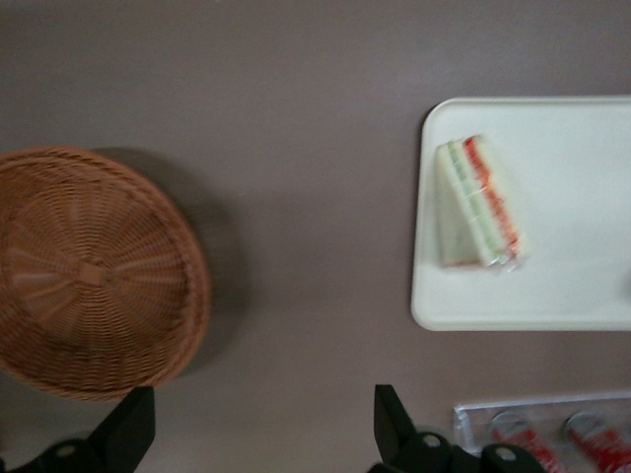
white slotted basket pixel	no white slotted basket in this image
camera depth of the round reddish-brown basket at (x=89, y=276)	44.8 cm
distance from the sandwich at (x=478, y=208) to the surface at (x=134, y=33)	39.0 cm
cream tray in view	yes
